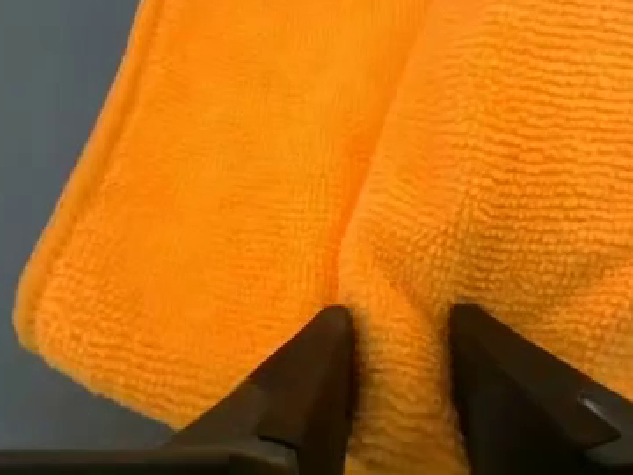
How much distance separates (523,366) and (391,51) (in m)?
0.089

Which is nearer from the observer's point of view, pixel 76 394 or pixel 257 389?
pixel 257 389

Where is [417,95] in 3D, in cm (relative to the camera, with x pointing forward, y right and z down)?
(11.8, 2.1, -2.9)

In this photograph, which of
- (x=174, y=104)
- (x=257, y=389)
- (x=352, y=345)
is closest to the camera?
(x=257, y=389)

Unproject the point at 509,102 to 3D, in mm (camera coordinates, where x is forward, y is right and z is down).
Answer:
(107, 37, -26)

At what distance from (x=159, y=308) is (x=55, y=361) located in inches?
0.90

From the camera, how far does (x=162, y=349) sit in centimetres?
12.2

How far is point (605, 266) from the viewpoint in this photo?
0.335 ft

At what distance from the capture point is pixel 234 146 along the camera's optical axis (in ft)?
0.460

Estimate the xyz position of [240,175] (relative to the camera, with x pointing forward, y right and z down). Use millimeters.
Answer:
(137, -18, -15)

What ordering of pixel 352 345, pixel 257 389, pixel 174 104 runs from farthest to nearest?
pixel 174 104 → pixel 352 345 → pixel 257 389

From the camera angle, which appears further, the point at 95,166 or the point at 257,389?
the point at 95,166

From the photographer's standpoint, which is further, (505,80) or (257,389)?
(505,80)

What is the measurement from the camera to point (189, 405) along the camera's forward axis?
11.6 centimetres

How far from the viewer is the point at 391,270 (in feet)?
0.352

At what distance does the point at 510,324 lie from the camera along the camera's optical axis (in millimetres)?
105

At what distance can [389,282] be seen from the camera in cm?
10.7

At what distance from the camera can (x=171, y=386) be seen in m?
0.119

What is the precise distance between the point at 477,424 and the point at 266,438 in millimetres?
41

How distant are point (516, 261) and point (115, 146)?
93 millimetres

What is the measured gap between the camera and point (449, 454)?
0.100m

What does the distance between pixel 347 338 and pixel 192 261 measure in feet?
0.164
